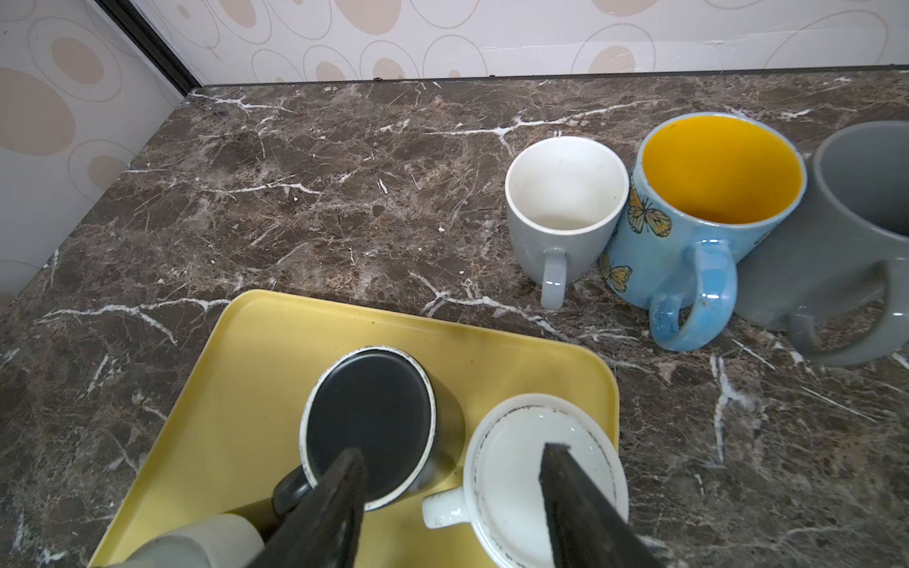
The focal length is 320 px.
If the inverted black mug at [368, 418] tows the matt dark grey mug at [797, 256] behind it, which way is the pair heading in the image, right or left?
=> Left
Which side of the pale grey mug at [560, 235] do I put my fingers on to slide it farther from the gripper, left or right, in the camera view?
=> Left
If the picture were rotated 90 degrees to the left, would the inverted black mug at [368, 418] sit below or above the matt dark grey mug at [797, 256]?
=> Below
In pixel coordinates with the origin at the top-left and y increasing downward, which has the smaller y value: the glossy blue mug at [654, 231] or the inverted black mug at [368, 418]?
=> The glossy blue mug
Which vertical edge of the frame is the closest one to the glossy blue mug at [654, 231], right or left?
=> Right
